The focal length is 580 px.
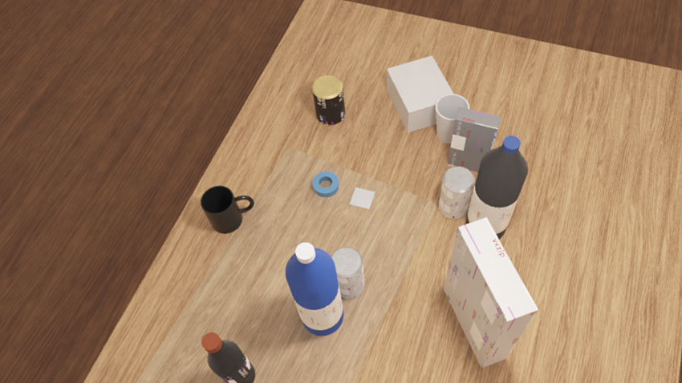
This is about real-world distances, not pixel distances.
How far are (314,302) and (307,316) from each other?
8.1 centimetres

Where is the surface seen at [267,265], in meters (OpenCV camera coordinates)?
(-0.160, 0.162, 1.274)

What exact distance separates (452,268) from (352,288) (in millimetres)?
206

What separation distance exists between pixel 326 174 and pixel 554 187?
52.4 centimetres

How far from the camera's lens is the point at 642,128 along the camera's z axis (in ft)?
4.583

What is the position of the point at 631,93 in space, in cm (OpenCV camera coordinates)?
(72.3, -24.5, 145.4)

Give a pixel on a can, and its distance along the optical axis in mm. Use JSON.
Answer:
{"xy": [456, 191], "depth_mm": 1203}

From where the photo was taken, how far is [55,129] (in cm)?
268.1

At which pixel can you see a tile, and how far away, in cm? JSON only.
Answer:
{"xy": [362, 198], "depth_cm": 134.4}

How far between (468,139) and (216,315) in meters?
0.659

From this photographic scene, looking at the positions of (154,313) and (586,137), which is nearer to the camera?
(154,313)

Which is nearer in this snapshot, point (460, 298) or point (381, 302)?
point (460, 298)

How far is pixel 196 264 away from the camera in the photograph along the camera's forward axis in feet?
4.221

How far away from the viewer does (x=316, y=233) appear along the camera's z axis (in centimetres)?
130.7

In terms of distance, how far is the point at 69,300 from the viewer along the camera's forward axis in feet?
7.334

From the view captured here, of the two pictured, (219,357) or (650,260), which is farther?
(650,260)

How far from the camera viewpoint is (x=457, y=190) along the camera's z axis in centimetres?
120.1

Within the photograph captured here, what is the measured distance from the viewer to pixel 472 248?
0.959 metres

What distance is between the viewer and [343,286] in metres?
1.159

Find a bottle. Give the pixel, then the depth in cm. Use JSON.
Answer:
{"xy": [498, 185], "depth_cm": 107.2}
